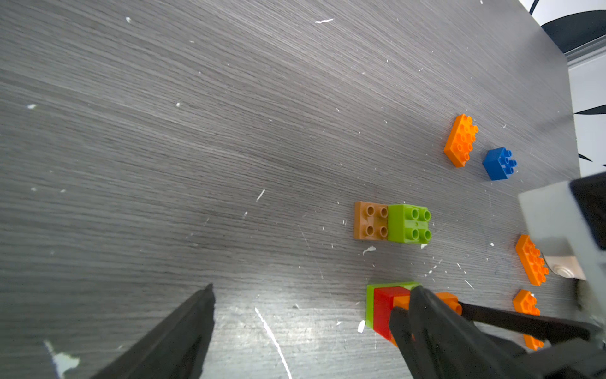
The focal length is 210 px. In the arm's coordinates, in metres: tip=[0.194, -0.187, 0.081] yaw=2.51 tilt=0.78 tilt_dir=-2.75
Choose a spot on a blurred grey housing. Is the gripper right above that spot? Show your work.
Blurred grey housing: pixel (556, 222)
Going straight down, the gripper lands at: (264, 272)
Error right in the image ≈ 0.101 m
Error up in the image ≈ 0.033 m
Image right, in the arm's axes = (cos(yaw), sin(yaw)) = (cos(2.51), sin(2.51)) = (-0.807, 0.590)
Image up, in the arm's axes = (-sin(yaw), cos(yaw)) = (-0.590, -0.807)
Move = error right × image right + error up × image up = 0.101 × (-0.807, 0.590) + 0.033 × (-0.590, -0.807) = (-0.101, 0.033) m
New position = tip + move = (0.194, -0.187) + (-0.101, 0.033) = (0.093, -0.154) m
Length of the move = √((-0.101)² + 0.033²) = 0.106 m
Lined up (within 0.02 m)? 0.106 ≥ 0.02, so no
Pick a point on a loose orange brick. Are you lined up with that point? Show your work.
Loose orange brick: pixel (529, 259)
Going straight down, the gripper lands at: (264, 272)
Error right in the image ≈ 0.394 m
Error up in the image ≈ -0.017 m (as if seen from straight overhead; perspective puts the point's pixel above the landing spot)
Image right, in the arm's axes = (cos(yaw), sin(yaw)) = (cos(2.51), sin(2.51)) = (-0.807, 0.590)
Image up, in the arm's axes = (-sin(yaw), cos(yaw)) = (-0.590, -0.807)
Move = error right × image right + error up × image up = 0.394 × (-0.807, 0.590) + (-0.017) × (-0.590, -0.807) = (-0.308, 0.246) m
New position = tip + move = (0.194, -0.187) + (-0.308, 0.246) = (-0.114, 0.059) m
Length of the move = √((-0.308)² + 0.246²) = 0.394 m
Lined up (within 0.02 m)? 0.394 ≥ 0.02, so no
